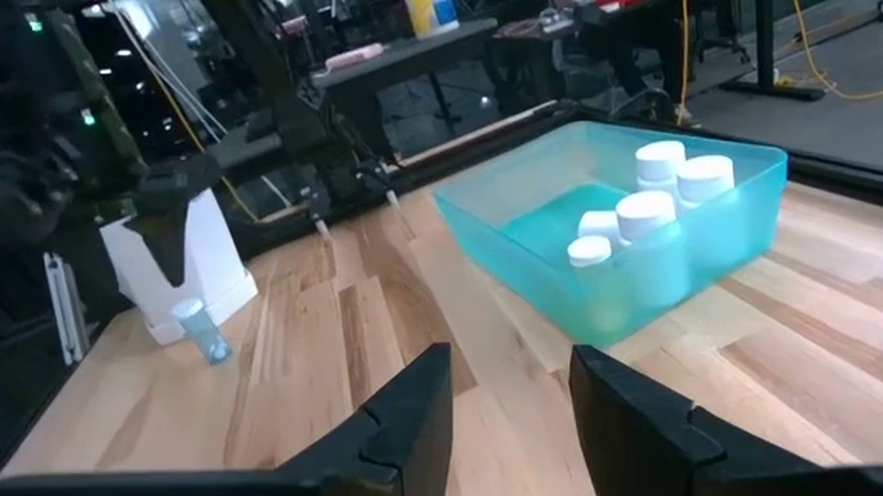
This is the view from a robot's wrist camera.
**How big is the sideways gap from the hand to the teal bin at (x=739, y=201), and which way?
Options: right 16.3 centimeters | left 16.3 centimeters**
right 16.3 centimeters

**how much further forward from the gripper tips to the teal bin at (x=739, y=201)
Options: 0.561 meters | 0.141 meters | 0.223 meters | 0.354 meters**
0.223 meters

